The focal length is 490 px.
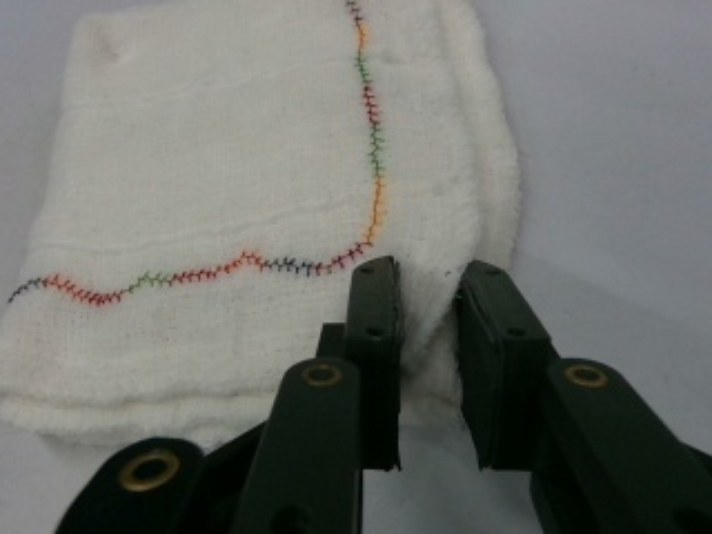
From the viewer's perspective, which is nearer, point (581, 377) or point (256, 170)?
point (581, 377)

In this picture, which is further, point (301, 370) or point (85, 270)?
point (85, 270)

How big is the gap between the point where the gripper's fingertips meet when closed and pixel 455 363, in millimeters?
24

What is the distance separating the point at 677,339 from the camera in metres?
0.099

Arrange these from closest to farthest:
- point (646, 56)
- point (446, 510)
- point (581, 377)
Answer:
point (581, 377)
point (446, 510)
point (646, 56)

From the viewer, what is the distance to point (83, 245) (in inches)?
5.47

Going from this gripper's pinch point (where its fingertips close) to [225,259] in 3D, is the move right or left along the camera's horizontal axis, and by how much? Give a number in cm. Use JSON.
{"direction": "left", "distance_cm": 4.7}

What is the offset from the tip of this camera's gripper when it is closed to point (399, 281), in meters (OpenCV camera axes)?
(-0.007, -0.004, -0.014)

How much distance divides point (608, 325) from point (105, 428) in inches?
4.43

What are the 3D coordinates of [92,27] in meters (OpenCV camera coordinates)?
(-0.099, -0.090, 0.187)

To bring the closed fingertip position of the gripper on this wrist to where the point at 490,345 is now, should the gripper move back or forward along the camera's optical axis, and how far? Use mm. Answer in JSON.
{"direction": "back", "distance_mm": 38}

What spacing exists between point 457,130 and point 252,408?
77 millimetres

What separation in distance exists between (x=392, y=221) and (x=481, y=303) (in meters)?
0.033

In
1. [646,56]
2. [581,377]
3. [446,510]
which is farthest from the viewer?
[646,56]

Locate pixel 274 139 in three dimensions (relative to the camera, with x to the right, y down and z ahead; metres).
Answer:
(-0.023, -0.036, 0.139)

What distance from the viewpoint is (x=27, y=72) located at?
210 mm

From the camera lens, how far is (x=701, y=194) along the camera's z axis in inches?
4.32

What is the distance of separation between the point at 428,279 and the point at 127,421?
71 mm

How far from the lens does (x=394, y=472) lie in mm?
105

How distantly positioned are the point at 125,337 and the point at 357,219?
62mm

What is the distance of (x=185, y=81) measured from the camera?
0.167 metres

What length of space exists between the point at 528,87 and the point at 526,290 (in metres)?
0.062

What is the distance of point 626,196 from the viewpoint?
0.115 meters

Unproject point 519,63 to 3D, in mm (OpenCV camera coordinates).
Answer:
(49, -60, 140)

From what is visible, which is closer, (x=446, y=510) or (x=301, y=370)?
(x=301, y=370)

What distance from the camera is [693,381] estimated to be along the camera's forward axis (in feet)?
0.312

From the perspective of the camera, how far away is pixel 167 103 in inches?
6.50
